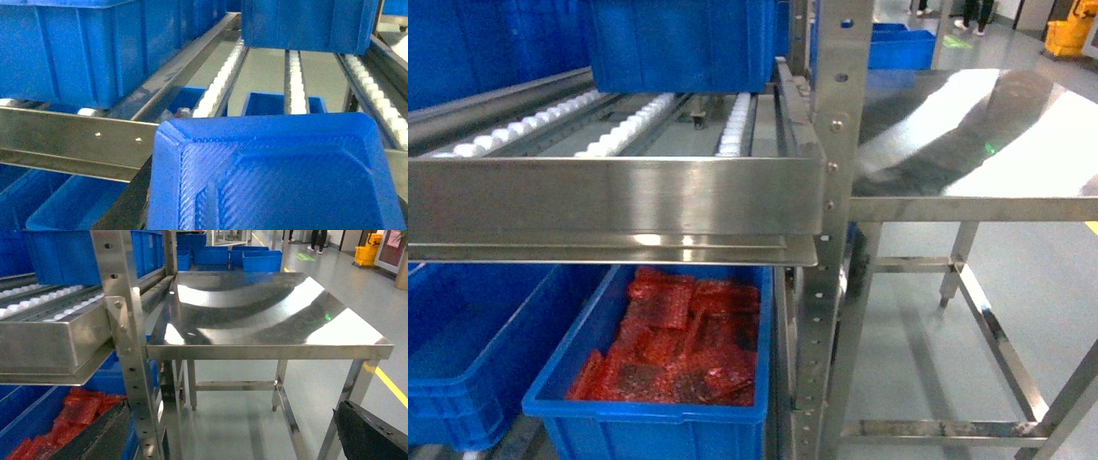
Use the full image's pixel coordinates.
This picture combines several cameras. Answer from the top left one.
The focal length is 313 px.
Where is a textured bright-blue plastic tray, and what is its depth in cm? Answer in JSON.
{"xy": [275, 191], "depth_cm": 6.1}
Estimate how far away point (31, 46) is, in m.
0.461
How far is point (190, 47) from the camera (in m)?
0.756
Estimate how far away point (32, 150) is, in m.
0.449
